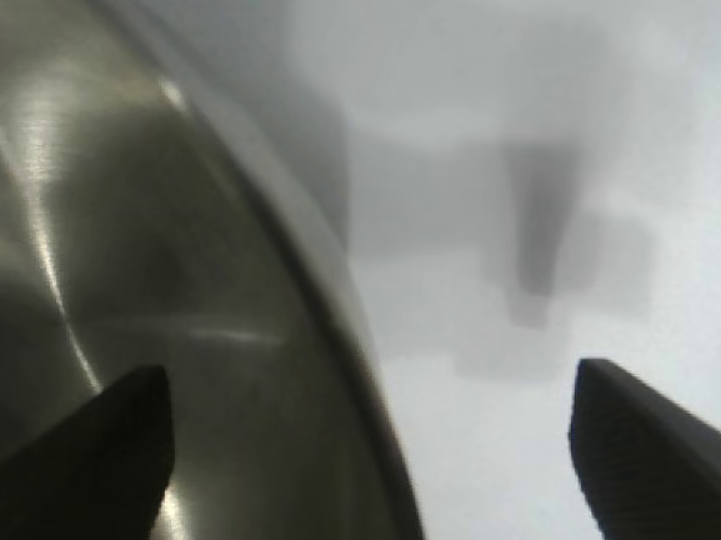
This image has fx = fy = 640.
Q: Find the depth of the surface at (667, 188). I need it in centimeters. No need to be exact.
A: About 16 centimeters.
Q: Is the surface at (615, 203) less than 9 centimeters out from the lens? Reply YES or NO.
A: NO.
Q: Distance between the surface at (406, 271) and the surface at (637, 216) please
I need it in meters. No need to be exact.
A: About 0.06 meters.
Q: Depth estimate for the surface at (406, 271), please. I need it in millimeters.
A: About 170 millimeters.
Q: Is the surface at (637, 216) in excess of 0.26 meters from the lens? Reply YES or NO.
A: NO.
